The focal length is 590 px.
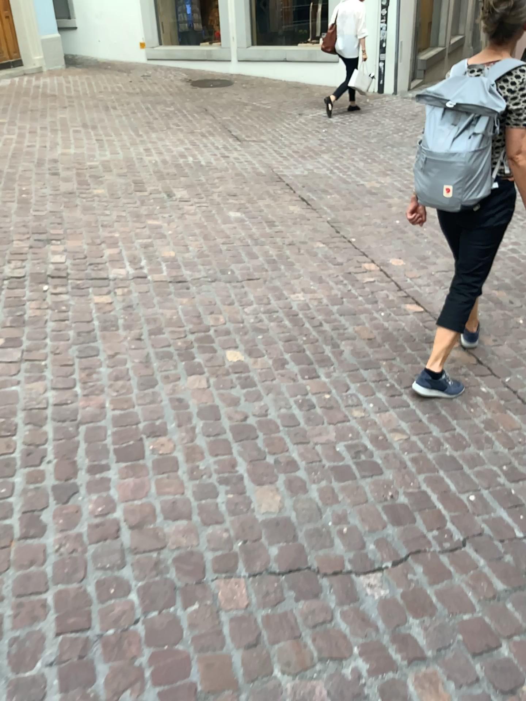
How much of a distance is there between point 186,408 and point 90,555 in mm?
765

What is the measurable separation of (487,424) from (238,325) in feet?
4.11

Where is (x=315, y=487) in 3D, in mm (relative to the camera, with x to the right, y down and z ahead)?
(185, 502, 2033)

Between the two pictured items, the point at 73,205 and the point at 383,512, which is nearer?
the point at 383,512

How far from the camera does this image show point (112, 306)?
3008mm

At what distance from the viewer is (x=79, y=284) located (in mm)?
3189

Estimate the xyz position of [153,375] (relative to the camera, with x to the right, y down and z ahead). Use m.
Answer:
(-0.47, 0.14, 2.52)

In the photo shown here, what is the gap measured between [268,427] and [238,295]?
1.12 metres

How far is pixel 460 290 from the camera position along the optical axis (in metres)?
2.45

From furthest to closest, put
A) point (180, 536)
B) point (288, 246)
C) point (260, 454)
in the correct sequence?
point (288, 246) > point (260, 454) > point (180, 536)

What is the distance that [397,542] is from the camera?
6.08 ft

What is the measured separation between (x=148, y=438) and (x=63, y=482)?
348 mm

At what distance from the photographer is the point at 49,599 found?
1574 millimetres

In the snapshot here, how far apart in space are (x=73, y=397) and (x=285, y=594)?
1.18 metres

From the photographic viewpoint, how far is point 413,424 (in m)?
2.38

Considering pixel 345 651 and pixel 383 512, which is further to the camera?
pixel 383 512

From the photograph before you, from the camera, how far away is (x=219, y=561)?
68.1 inches

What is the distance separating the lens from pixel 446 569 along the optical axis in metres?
1.77

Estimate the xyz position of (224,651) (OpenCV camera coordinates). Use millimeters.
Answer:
(-95, 787, 1491)

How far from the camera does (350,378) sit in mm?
2631

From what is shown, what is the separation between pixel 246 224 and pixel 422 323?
1.60 m

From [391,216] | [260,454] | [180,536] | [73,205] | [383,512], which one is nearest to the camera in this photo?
[180,536]

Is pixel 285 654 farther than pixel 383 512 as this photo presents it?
No
